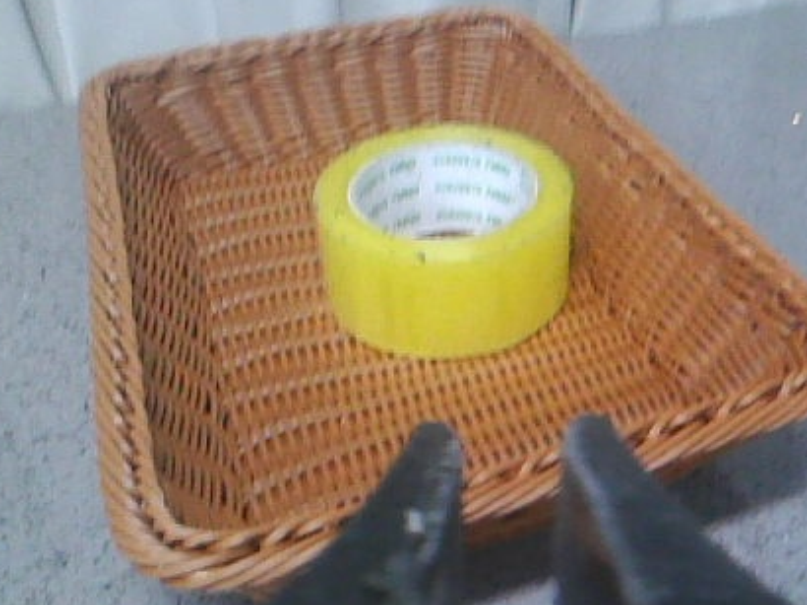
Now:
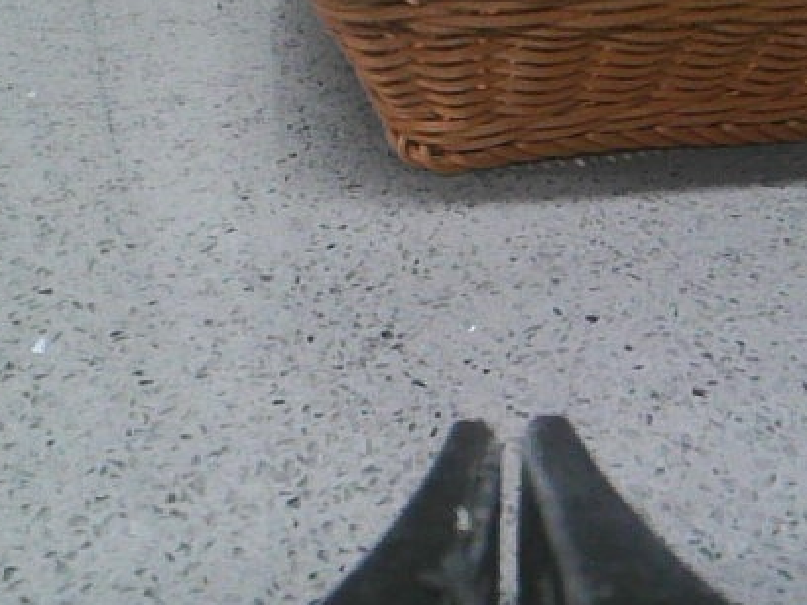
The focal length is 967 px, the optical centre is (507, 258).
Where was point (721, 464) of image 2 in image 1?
out of view
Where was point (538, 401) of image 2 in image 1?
out of view
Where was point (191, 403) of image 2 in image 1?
out of view
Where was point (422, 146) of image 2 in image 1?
hidden
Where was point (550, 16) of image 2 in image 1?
hidden
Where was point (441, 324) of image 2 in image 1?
out of view
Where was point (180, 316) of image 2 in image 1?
out of view
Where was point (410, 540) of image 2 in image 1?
on the gripper
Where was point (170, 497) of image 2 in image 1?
out of view
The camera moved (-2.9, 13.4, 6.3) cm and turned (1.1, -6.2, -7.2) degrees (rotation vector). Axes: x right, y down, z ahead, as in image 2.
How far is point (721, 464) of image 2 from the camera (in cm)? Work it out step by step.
Match in image 1: out of view, so can't triangulate
Depth ≈ 17.9 cm
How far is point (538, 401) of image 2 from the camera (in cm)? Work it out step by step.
Match in image 1: out of view, so can't triangulate
Depth ≈ 19.0 cm
